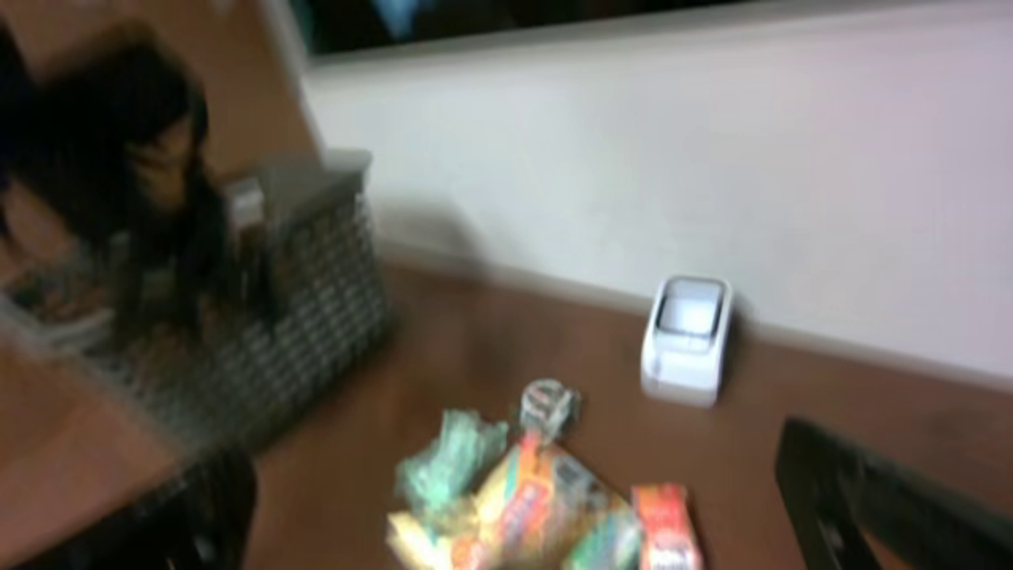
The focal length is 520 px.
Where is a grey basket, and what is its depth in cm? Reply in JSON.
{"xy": [227, 388], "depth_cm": 60.3}
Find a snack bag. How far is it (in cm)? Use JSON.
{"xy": [673, 540], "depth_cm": 43.6}
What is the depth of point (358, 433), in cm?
67.8
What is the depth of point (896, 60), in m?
0.449
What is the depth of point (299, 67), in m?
1.034
